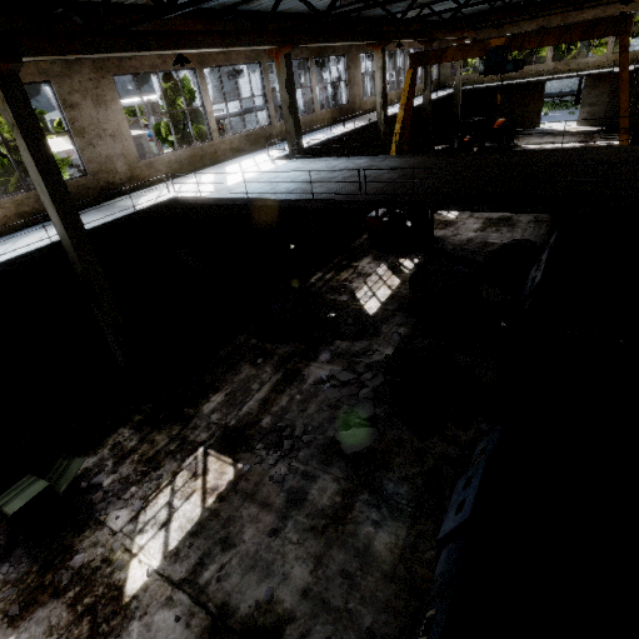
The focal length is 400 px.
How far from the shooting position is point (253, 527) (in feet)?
23.1

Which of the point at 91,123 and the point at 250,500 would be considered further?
the point at 91,123

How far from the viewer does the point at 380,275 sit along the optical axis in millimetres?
14891

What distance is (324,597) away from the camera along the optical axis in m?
5.98

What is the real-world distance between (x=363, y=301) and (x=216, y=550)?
860 cm

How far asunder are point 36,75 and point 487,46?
62.1 ft

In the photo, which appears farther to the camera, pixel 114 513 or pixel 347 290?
pixel 347 290

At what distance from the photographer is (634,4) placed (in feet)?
97.3

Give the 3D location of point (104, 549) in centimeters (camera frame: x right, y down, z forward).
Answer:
(-380, 406, 700)

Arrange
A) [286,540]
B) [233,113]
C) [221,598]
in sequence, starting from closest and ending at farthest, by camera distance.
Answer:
[221,598] < [286,540] < [233,113]

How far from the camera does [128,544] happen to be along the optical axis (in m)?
7.03

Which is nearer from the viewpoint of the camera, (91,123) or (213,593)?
(213,593)

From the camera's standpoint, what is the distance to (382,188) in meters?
9.80

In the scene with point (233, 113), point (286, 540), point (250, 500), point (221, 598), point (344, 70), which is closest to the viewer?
point (221, 598)

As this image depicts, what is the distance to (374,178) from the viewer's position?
10.8 metres

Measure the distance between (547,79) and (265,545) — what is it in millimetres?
39405

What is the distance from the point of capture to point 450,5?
2732 centimetres

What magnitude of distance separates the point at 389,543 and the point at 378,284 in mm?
9223

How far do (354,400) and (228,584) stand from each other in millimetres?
4466

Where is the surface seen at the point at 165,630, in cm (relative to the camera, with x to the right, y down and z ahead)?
(-225, 454, 583)

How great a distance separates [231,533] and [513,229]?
1582 centimetres

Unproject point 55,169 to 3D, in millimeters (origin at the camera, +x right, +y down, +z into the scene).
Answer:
(-6009, -3411, 8873)

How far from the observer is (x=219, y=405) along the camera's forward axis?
9.85m
